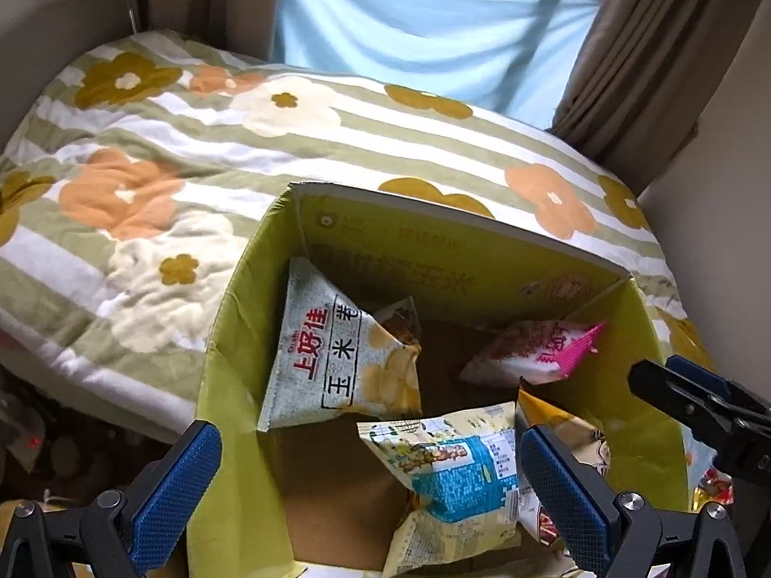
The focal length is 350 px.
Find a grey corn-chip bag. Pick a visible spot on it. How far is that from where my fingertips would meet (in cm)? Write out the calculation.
Where the fingertips would meet: at (373, 421), depth: about 13.1 cm
Grey corn-chip bag: at (332, 358), depth: about 21.5 cm
Ahead = object depth - fingertip depth = 21.5 - 13.1 = 8.4 cm
Right of the fingertips: about -2.6 cm
Down from the fingertips: about -1.7 cm
Straight-line distance = sqrt(ahead^2 + right^2 + down^2) = sqrt(8.4^2 + (-2.6)^2 + (-1.7)^2) = 9.0 cm
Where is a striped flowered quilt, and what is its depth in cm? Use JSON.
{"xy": [154, 203], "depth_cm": 54.5}
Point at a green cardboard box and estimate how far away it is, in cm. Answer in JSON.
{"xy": [234, 341], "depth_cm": 17.1}
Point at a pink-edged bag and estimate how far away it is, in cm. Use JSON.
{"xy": [538, 352], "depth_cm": 27.2}
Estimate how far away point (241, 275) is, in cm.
17.4
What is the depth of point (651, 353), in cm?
22.0
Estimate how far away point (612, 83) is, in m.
0.81
